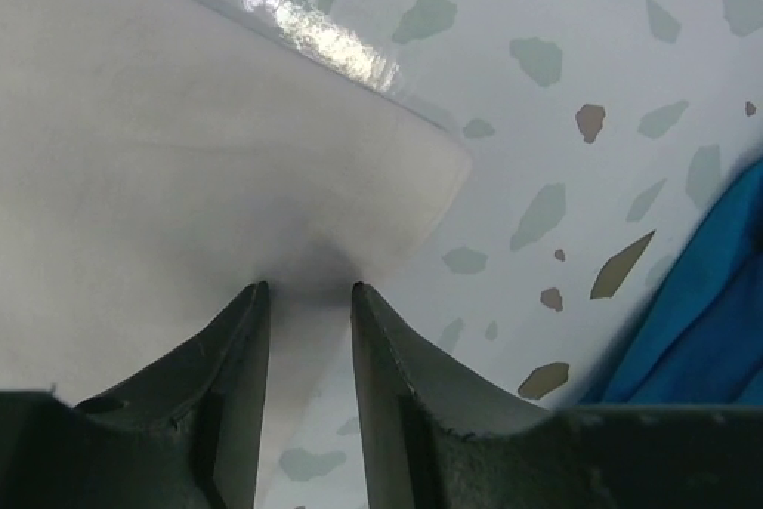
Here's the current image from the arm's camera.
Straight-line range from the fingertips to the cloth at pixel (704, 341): 12.5 centimeters.
